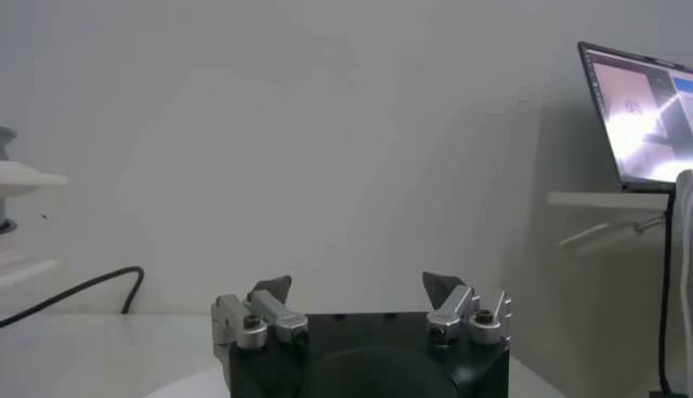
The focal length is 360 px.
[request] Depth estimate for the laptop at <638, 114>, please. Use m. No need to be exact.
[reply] 0.54m.
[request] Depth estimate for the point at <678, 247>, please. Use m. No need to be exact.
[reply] 0.35m.
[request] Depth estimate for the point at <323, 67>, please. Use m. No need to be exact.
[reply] 0.53m.
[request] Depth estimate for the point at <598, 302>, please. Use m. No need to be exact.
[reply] 0.66m.
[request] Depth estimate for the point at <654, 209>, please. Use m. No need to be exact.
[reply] 0.39m.
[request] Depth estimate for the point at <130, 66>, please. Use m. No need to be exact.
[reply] 0.48m.
